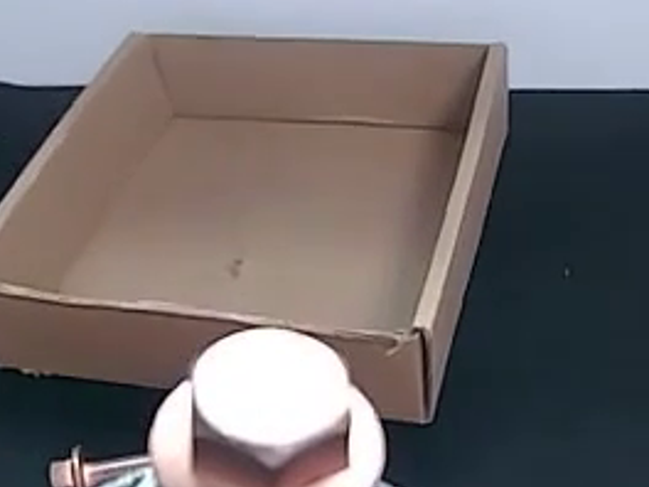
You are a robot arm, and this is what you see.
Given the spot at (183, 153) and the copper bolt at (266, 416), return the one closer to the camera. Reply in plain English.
The copper bolt at (266, 416) is closer.
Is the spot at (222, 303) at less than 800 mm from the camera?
yes
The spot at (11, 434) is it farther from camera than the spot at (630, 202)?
no
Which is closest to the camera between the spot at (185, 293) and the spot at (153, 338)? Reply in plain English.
Pretty sure it's the spot at (153, 338).
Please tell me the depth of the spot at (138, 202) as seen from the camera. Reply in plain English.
It's 443 mm away.
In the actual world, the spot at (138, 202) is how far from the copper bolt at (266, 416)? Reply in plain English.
Just about 339 mm.
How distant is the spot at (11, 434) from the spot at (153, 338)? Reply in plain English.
Around 59 mm, point to point.
